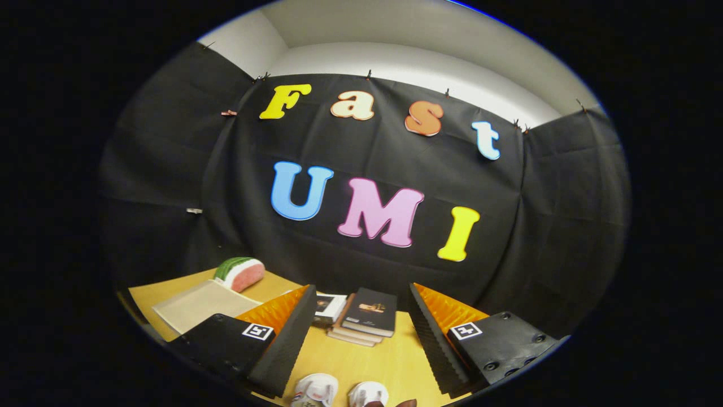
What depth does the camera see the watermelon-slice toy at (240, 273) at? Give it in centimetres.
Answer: About 56.6 cm.
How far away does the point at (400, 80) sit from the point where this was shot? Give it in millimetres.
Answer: About 920 mm.
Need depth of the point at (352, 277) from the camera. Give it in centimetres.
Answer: About 87.3 cm.
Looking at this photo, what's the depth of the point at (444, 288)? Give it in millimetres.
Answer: About 845 mm.
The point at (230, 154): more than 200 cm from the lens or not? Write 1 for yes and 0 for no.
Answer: 0
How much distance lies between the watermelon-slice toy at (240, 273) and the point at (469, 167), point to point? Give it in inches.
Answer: About 47.2 in.
